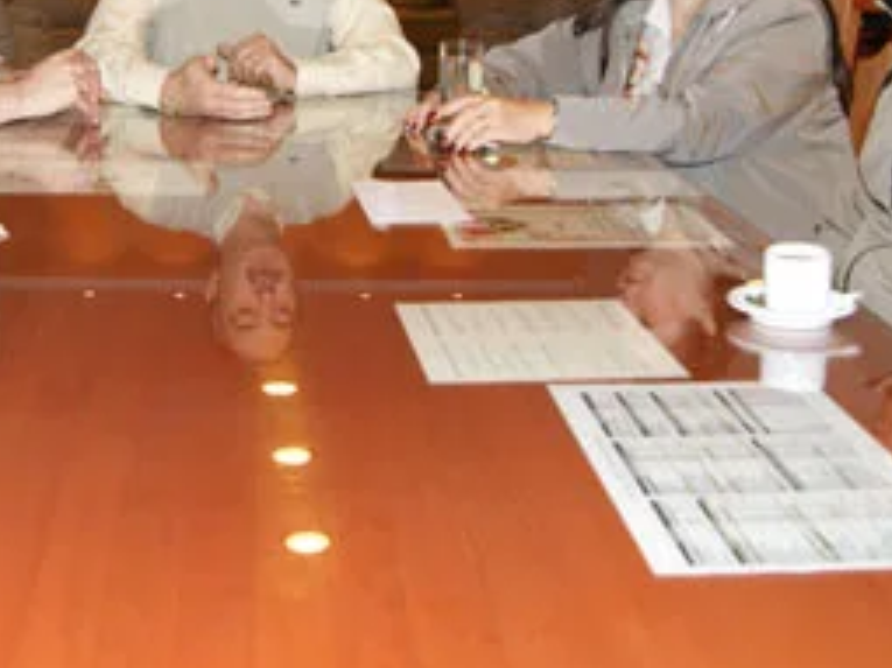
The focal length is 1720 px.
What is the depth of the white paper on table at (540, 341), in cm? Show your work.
Edge pixels: (409, 344), (659, 339)
True span ~ 22.4 cm
Apparent span = sqrt((659 - 409)**2 + (344 - 339)**2) = 250 px
Distance = focal length * true span / apparent span = 1720 * 22.4 / 250 = 154.1 cm
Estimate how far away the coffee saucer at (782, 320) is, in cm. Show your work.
Edge pixels: (725, 298), (855, 314)
True span ~ 11.9 cm
Apparent span = sqrt((855 - 725)**2 + (314 - 298)**2) = 131 px
Distance = focal length * true span / apparent span = 1720 * 11.9 / 131 = 156.2 cm
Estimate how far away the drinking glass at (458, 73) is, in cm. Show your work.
Edge pixels: (461, 37), (461, 97)
True span ~ 9.9 cm
Apparent span = 97 - 37 = 60 px
Distance = focal length * true span / apparent span = 1720 * 9.9 / 60 = 283.8 cm
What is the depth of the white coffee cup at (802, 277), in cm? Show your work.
Edge pixels: (761, 278), (833, 278)
True span ~ 6.6 cm
Apparent span = 833 - 761 = 72 px
Distance = focal length * true span / apparent span = 1720 * 6.6 / 72 = 157.7 cm
